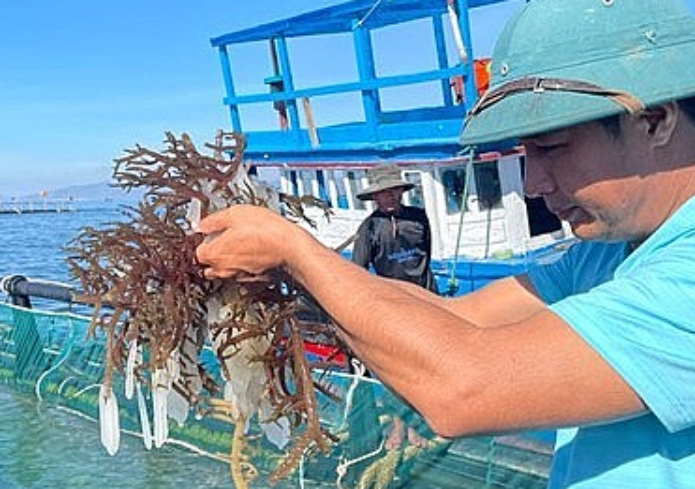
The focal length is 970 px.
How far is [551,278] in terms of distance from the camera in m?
2.19

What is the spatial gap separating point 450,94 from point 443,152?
2110 mm

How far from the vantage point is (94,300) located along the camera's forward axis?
2.37 metres

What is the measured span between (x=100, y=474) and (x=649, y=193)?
7.01 m

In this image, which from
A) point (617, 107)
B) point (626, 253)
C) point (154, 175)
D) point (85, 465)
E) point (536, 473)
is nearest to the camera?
point (617, 107)

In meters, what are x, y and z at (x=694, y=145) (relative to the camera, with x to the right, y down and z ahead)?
(0.58, -0.17, 1.68)

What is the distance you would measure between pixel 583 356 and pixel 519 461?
4506 millimetres

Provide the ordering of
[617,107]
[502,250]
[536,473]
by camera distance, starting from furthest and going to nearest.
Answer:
1. [502,250]
2. [536,473]
3. [617,107]

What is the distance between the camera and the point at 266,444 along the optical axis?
7.02 m

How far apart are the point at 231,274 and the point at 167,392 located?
1.82 feet

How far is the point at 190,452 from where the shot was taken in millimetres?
8256

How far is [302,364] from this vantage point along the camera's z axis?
7.81 ft

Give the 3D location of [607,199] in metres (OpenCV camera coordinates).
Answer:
(0.44, -0.08, 1.68)

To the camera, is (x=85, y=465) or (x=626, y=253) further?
(x=85, y=465)

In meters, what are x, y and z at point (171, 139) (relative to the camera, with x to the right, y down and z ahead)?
(-0.44, -0.26, 2.39)

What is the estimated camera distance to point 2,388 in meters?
10.8

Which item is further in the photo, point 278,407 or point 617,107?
point 278,407

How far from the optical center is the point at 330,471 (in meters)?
7.04

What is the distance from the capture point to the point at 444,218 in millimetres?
12726

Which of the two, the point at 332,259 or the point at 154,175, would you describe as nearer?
the point at 332,259

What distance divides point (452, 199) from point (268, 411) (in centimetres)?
1041

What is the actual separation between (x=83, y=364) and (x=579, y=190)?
8.49m

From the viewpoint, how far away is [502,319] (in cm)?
220
